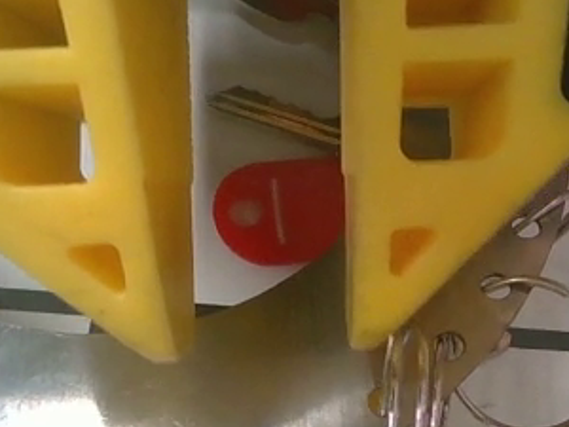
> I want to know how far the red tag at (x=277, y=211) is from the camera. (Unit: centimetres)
Roughly 14.2cm.
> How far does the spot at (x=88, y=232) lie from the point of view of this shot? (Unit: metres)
About 0.073m.
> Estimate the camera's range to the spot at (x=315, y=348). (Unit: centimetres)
10.1cm.
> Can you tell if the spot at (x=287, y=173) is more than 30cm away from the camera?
No.
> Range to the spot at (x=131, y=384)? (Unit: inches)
It's about 3.9in away.
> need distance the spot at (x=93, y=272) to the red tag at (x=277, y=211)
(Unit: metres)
Approximately 0.068m.
